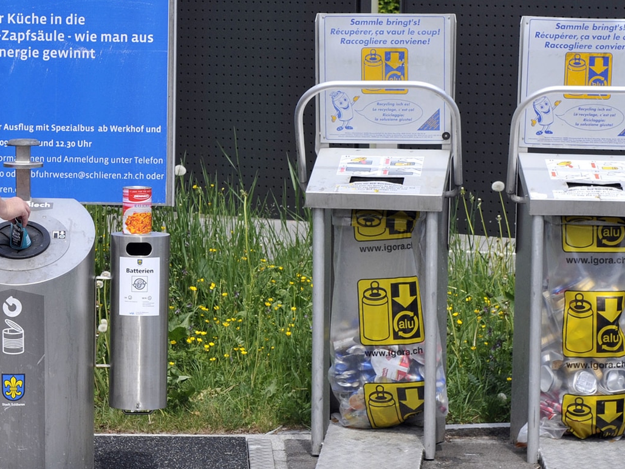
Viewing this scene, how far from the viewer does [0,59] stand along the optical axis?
4783 millimetres

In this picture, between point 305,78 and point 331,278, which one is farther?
point 305,78

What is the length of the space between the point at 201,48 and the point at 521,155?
366cm

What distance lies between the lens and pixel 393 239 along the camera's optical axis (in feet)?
14.1

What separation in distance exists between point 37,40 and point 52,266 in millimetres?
1464

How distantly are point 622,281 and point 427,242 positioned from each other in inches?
29.0

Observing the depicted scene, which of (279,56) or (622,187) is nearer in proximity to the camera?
(622,187)

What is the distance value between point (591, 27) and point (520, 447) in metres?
1.60

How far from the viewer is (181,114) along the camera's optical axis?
301 inches

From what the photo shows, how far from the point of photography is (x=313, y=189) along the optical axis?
409 centimetres

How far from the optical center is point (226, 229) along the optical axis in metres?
5.75

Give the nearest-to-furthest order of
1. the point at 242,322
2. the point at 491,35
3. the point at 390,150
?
the point at 390,150 → the point at 242,322 → the point at 491,35

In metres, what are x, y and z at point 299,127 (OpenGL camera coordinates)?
(-0.05, 0.40, -4.31)

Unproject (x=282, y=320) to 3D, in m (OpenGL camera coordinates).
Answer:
(-0.13, -0.39, -5.20)

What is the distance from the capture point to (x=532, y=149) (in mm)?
5283

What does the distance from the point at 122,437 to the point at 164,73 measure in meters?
1.51

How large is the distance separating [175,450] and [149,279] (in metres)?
0.77

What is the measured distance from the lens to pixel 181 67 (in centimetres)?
761

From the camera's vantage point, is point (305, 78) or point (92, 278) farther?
point (305, 78)

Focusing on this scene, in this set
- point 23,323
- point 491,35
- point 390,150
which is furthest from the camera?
point 491,35

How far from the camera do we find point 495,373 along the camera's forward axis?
16.3 feet

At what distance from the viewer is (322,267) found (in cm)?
421

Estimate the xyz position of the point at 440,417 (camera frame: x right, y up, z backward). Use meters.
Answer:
(0.48, -0.69, -4.36)
